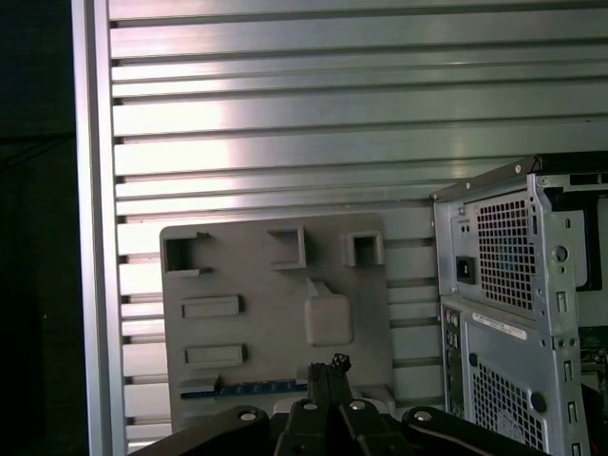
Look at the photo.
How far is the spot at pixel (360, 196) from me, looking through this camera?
Its depth is about 37.8 cm.
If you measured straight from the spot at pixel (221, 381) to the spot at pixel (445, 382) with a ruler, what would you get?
About 21.5 cm apart.
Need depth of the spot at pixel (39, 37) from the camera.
It's 120.4 cm away.
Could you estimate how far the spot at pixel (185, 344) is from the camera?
Estimated at 36.2 cm.
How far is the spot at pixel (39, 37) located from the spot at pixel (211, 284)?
Approximately 132.3 cm.
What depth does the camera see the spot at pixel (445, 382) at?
Somewhere near 36.1 cm.
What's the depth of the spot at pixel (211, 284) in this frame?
The depth is 36.5 cm.
